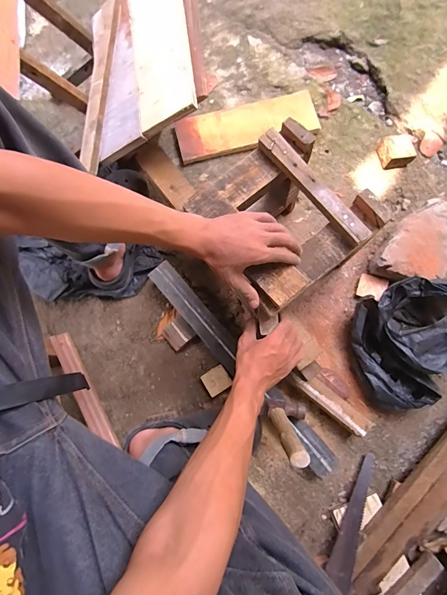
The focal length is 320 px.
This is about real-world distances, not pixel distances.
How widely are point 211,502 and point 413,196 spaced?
0.809 m

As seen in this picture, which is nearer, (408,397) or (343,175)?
(408,397)

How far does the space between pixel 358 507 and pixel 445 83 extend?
1055 mm

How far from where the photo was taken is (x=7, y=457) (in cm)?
33.7

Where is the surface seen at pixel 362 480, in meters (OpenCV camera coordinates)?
(0.281, 0.369, 0.655)

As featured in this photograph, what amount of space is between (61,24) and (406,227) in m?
0.822

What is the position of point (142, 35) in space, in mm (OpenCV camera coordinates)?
(-155, -501, 620)

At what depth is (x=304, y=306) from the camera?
2.433ft

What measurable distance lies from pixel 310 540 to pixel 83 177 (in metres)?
0.760

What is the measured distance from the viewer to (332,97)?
847 mm

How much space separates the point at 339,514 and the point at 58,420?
572 millimetres

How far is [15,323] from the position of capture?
14.25 inches

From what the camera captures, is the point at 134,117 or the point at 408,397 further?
the point at 408,397

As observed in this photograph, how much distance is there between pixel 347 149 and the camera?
0.818 metres

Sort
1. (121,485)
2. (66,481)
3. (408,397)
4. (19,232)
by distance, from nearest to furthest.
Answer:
(19,232) < (66,481) < (121,485) < (408,397)

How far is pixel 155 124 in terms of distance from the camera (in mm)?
566

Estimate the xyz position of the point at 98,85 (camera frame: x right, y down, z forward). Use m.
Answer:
(-0.244, -0.413, 0.631)

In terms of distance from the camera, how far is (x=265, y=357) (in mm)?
496

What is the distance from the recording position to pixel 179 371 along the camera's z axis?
0.733m

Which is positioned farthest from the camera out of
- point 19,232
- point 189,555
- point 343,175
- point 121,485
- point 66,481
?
point 343,175

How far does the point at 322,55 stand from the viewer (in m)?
0.915

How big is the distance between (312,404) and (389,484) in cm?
21.3

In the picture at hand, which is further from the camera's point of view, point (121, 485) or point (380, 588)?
point (380, 588)
